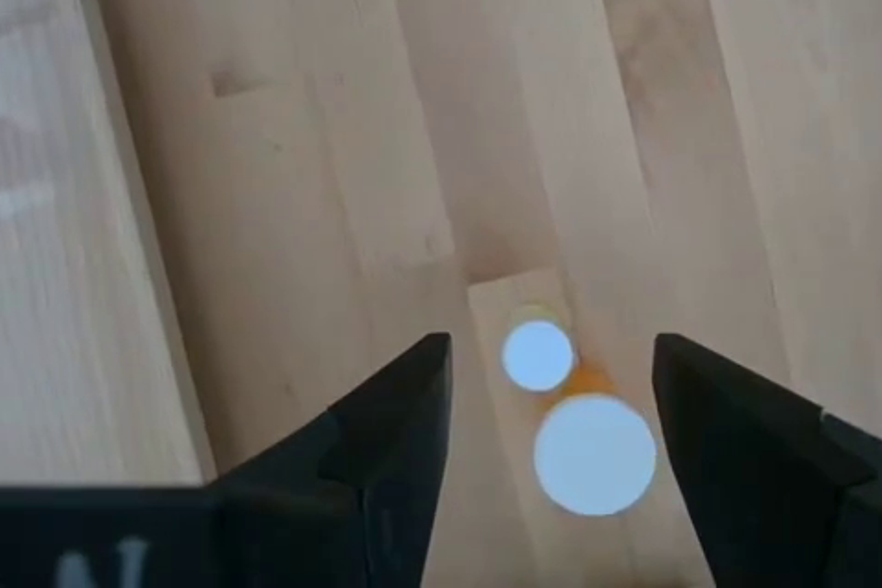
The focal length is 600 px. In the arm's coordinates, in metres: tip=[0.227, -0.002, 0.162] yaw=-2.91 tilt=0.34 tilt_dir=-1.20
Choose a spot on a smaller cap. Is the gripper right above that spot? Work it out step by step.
Smaller cap: pixel (538, 347)
Spot straight below the gripper: (531, 282)
Error right in the picture ≈ 0.001 m
Error up in the picture ≈ -0.020 m
Picture right, in the arm's axes = (cos(yaw), sin(yaw)) = (cos(-2.91), sin(-2.91)) = (-0.973, -0.230)
Picture up, in the arm's axes = (-sin(yaw), cos(yaw)) = (0.230, -0.973)
Move = error right × picture right + error up × picture up = 0.001 × (-0.973, -0.230) + (-0.020) × (0.230, -0.973) = (-0.006, 0.019) m
New position = tip + move = (0.227, -0.002) + (-0.006, 0.019) = (0.221, 0.017) m
Distance to move = √((-0.006)² + 0.019²) = 0.01992 m
Lined up (within 0.02 m)? 0.01992 < 0.02, so yes
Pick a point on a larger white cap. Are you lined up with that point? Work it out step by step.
Larger white cap: pixel (595, 441)
Spot straight below the gripper: (531, 282)
Error right in the picture ≈ 0.022 m
Error up in the picture ≈ -0.054 m
Picture right, in the arm's axes = (cos(yaw), sin(yaw)) = (cos(-2.91), sin(-2.91)) = (-0.973, -0.230)
Picture up, in the arm's axes = (-sin(yaw), cos(yaw)) = (0.230, -0.973)
Move = error right × picture right + error up × picture up = 0.022 × (-0.973, -0.230) + (-0.054) × (0.230, -0.973) = (-0.034, 0.047) m
New position = tip + move = (0.227, -0.002) + (-0.034, 0.047) = (0.193, 0.045) m
Distance to move = √((-0.034)² + 0.047²) = 0.058 m
Lined up (within 0.02 m)? 0.058 ≥ 0.02, so no
